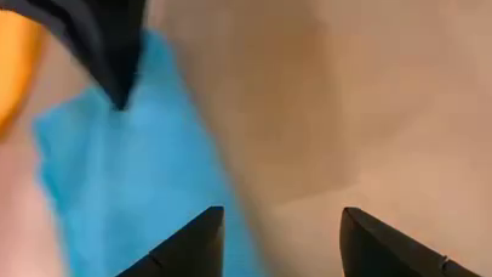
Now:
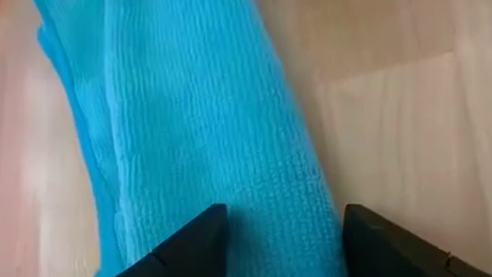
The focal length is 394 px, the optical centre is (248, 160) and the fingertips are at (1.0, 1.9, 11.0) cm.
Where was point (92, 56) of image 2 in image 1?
[81, 181]
